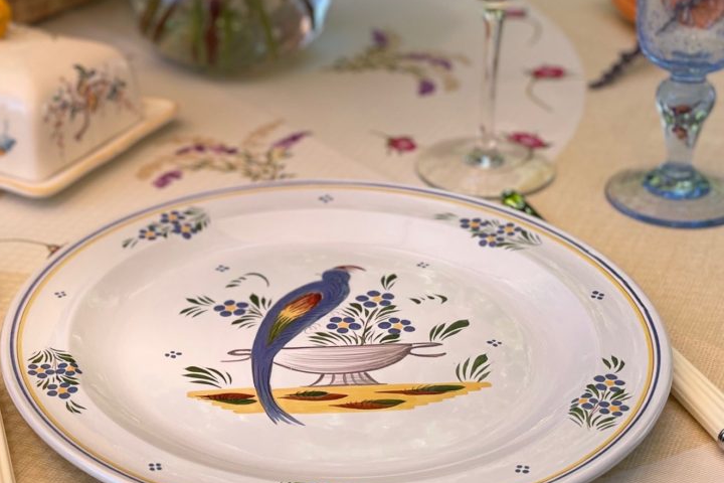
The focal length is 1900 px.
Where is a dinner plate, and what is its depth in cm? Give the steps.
Position in the image: (336, 357)
Edges: (1, 346), (666, 367)
Size in the image = √((666 - 1)² + (367 - 346)²) = 665 px
True size ≈ 30.2 cm
Depth = focal length · true size / size in the image = 1900 · 30.2 / 665 = 86.3 cm
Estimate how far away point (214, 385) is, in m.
0.861
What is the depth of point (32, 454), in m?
0.826
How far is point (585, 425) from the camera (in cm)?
80.5
